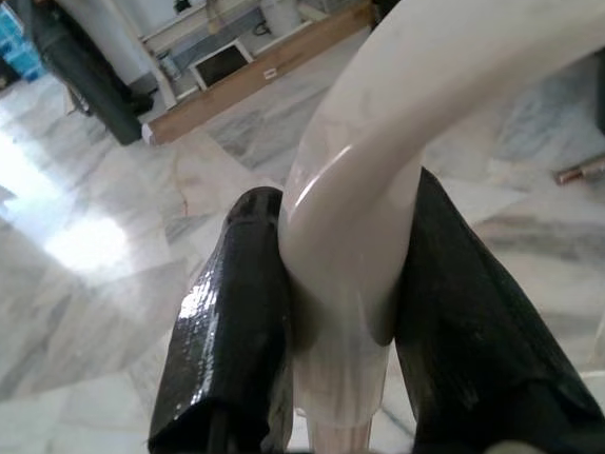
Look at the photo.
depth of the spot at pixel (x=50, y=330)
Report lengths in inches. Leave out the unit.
46.3
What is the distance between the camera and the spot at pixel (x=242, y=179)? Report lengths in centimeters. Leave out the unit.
130.0
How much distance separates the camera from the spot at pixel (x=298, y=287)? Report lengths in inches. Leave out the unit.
2.7
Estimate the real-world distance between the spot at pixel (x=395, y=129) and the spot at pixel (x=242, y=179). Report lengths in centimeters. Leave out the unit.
123.2
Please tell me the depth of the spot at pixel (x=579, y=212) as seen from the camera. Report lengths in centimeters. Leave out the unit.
85.4
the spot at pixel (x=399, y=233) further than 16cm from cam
no
